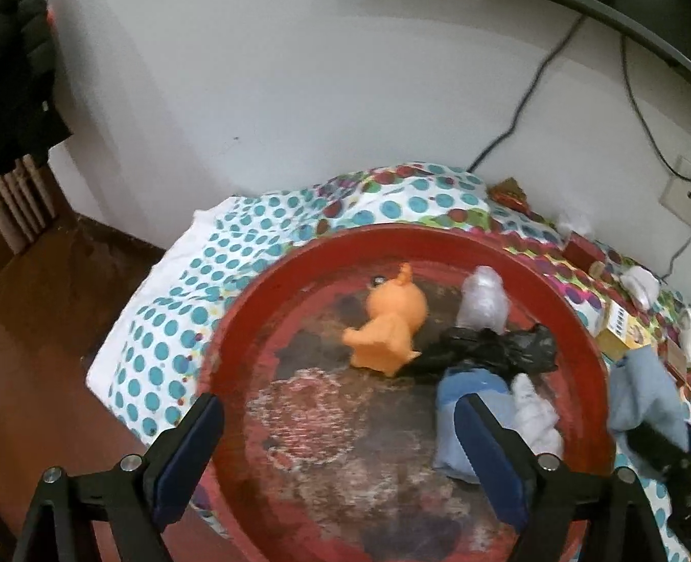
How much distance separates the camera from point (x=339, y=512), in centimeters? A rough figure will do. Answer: 16 centimeters
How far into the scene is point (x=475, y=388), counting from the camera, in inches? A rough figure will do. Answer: 7 inches
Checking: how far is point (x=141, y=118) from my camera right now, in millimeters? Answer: 639 millimeters
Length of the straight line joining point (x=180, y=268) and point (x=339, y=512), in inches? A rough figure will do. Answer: 20 inches
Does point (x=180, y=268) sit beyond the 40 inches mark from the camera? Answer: no
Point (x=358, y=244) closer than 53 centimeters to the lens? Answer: yes
